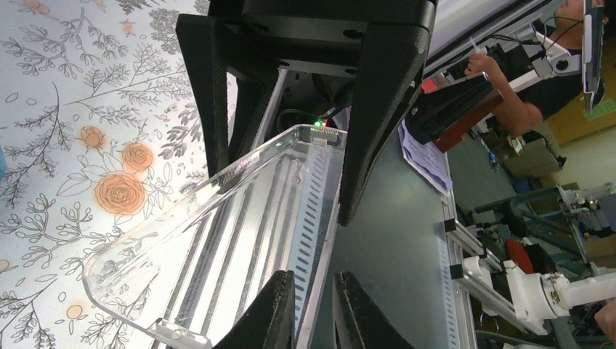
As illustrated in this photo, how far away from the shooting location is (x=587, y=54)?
56.2 cm

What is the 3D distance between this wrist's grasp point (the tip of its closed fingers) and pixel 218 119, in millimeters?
86

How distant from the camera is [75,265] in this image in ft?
0.769

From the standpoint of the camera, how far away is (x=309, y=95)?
0.448 m

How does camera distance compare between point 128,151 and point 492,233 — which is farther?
point 492,233

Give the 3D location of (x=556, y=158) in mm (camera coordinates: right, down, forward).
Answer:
(3441, -205, 4335)

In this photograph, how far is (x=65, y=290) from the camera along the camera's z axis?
0.738 feet

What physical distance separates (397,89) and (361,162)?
0.030m

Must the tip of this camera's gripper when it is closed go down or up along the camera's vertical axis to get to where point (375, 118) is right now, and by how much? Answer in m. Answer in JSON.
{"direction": "up", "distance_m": 0.054}

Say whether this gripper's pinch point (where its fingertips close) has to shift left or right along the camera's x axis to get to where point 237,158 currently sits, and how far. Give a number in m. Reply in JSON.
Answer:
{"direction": "left", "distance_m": 0.039}

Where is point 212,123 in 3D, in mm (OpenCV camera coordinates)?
(-43, -22, 140)

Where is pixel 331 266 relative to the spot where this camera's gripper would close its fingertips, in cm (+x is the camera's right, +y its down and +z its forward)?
(2.8, 9.1, 33.0)

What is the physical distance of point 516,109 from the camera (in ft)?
3.436

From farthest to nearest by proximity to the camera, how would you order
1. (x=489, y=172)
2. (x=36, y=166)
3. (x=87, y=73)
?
(x=489, y=172), (x=87, y=73), (x=36, y=166)

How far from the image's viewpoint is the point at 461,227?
28.50 inches

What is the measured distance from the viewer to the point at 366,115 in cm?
11.6

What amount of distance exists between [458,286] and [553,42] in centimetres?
59.3

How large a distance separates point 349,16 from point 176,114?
28.6 cm

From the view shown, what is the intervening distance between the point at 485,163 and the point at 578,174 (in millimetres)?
1088

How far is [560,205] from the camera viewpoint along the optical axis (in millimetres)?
2626

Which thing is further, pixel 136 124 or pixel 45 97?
pixel 136 124

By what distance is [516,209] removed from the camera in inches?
114.34

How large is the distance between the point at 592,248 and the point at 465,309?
2.765 metres

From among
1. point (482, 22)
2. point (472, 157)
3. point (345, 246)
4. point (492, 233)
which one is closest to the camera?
point (345, 246)

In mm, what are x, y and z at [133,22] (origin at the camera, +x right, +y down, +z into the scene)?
(-197, -169, 349)

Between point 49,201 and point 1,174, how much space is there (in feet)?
0.109
